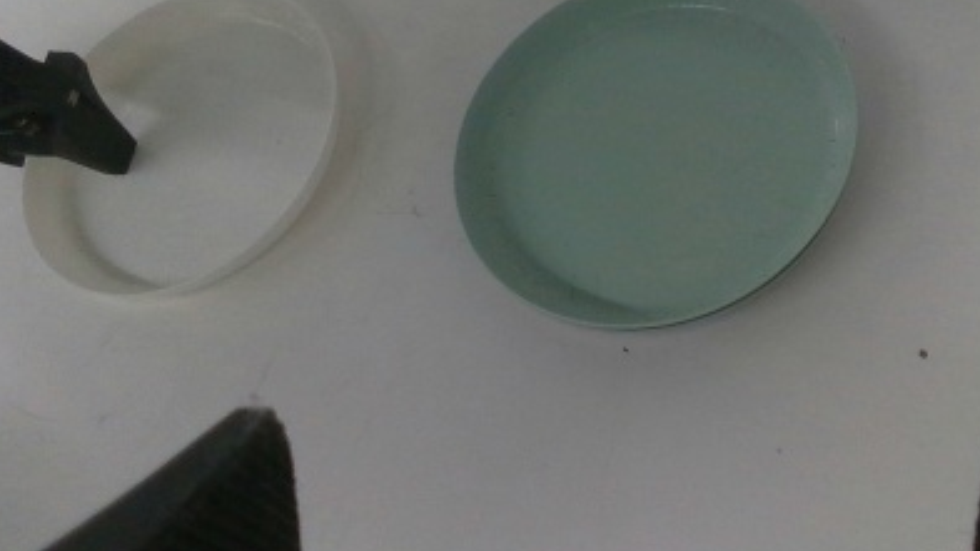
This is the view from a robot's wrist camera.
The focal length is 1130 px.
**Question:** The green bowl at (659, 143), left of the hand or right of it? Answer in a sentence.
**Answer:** The answer is right.

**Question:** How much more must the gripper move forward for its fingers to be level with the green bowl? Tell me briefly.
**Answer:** Looks like 0.401 m.

